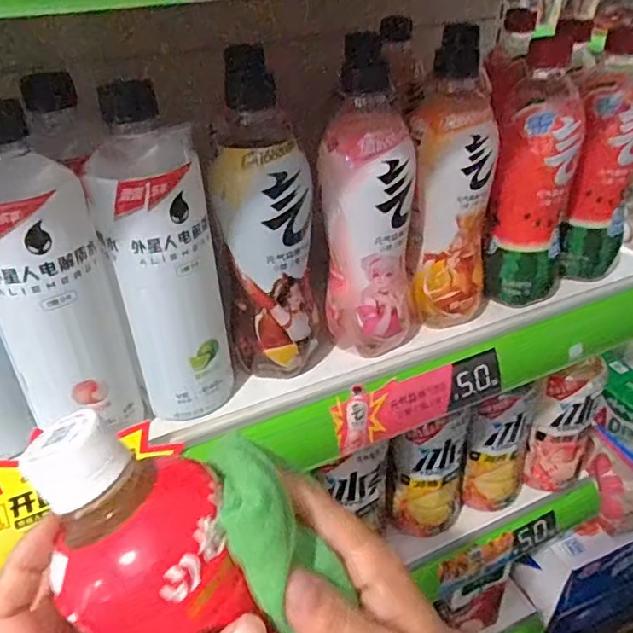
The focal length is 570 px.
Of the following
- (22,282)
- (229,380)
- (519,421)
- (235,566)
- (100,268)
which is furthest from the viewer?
(519,421)

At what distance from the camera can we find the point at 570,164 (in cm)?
42.6

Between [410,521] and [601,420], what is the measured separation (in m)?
1.585

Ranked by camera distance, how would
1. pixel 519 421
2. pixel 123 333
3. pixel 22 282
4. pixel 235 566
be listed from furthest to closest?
pixel 519 421 → pixel 123 333 → pixel 22 282 → pixel 235 566

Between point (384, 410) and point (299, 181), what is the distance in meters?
0.184

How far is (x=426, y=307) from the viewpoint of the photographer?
466 millimetres

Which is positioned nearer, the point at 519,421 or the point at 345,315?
the point at 345,315

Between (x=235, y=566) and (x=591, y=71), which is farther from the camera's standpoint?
(x=591, y=71)

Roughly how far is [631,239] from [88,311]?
2035mm

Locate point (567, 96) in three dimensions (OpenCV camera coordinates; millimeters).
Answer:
(185, -162, 419)

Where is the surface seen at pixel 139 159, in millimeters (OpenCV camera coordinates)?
(-122, -108, 391)

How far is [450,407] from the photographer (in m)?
0.460

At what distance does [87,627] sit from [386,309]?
28.5 cm

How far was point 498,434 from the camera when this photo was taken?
61.2 cm

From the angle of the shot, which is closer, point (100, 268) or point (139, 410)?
point (100, 268)

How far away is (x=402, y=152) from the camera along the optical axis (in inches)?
14.50

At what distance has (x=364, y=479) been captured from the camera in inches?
21.73

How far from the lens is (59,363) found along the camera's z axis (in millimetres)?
336

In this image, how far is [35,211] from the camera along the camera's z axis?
28.9cm

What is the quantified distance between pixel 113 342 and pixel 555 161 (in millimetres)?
336

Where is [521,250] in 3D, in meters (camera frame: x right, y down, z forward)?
(0.168, -0.054, 0.467)

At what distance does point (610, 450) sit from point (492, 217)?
57.5 cm

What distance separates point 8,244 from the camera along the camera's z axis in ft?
0.952
